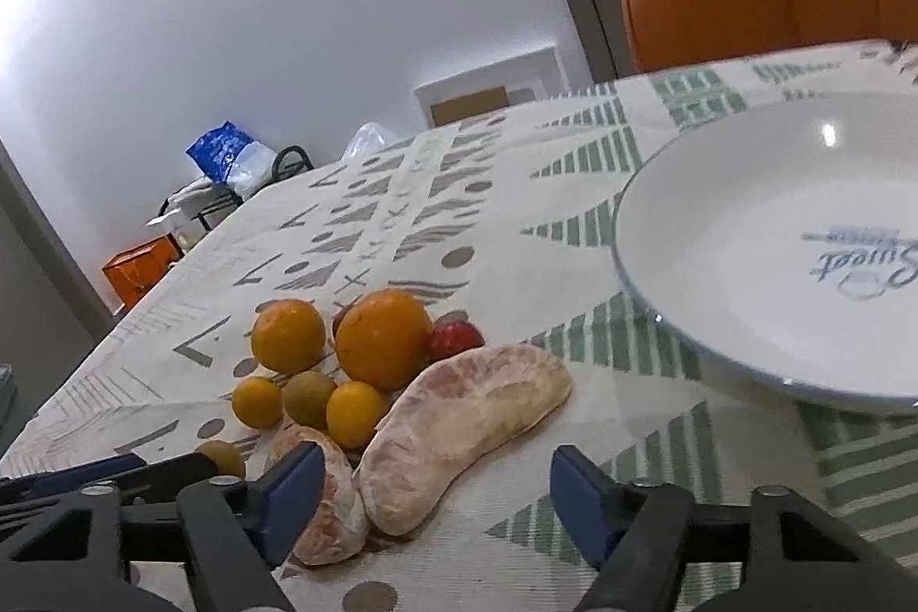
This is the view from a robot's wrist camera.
If someone meant to list the peeled pomelo segment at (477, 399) and the brown-green fruit at (307, 392) from left to right but mistakenly went right to left, which would they name first, the brown-green fruit at (307, 392) or the peeled pomelo segment?
(A) the peeled pomelo segment (B) the brown-green fruit
A
If this photo were printed on thin paper and viewed from the back against a light, which side would the plate at (851, 251) be on, right or left?
(A) left (B) right
A
From the camera's viewpoint, on which side of the peeled pomelo segment is the brown-green fruit at (307, 392) located: left or right?
(A) right (B) left
B
Does dragging the plate at (851, 251) rightward take it away from the middle of the image?
(A) no (B) yes
B
